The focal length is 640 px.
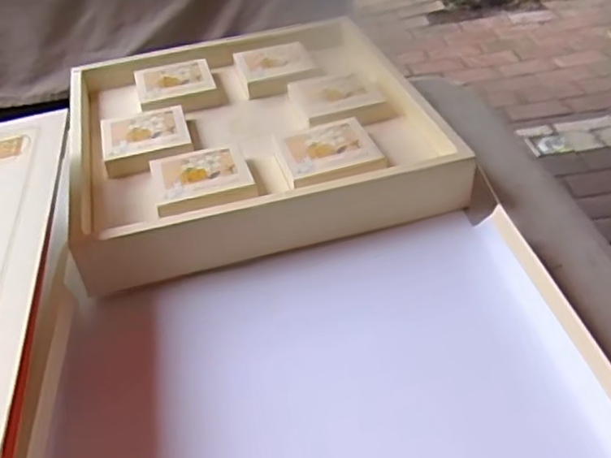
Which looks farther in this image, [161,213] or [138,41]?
[138,41]

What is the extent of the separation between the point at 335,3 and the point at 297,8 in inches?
5.54

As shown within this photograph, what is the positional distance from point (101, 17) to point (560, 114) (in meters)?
1.593

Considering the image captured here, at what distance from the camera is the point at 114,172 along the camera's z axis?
61.9 centimetres

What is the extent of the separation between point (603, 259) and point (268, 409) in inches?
11.67

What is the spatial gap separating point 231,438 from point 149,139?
320 millimetres

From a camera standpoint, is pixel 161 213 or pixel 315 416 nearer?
pixel 315 416

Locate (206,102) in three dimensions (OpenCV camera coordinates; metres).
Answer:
(-0.112, -0.143, 0.723)

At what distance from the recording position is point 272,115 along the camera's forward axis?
27.77 inches

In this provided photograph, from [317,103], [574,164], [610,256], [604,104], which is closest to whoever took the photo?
[610,256]

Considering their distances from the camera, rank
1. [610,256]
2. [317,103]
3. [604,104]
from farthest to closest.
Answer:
[604,104], [317,103], [610,256]

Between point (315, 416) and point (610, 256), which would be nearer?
point (315, 416)

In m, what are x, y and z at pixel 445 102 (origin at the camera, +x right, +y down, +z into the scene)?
(0.161, -0.145, 0.736)

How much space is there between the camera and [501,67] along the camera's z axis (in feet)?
8.484

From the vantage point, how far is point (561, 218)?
1.866ft

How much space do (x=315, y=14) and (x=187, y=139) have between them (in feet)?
6.113

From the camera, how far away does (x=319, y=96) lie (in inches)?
26.51

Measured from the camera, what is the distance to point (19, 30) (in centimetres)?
225.0

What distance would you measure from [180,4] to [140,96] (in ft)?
5.269

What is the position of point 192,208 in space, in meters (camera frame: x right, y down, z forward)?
(-0.096, -0.018, 0.548)

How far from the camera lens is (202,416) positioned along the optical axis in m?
0.458

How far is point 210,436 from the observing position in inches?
17.66

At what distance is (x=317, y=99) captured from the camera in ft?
2.178
